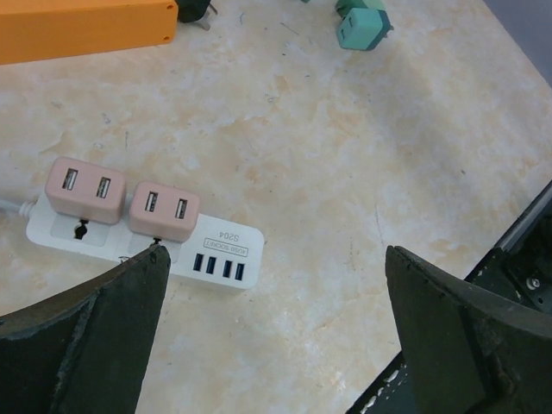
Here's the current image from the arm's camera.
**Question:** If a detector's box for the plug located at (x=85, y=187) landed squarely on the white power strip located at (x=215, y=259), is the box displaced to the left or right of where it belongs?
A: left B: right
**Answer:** B

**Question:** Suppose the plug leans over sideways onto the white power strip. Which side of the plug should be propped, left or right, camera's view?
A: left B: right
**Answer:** B

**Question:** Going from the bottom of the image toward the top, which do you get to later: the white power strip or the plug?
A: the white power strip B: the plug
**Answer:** B

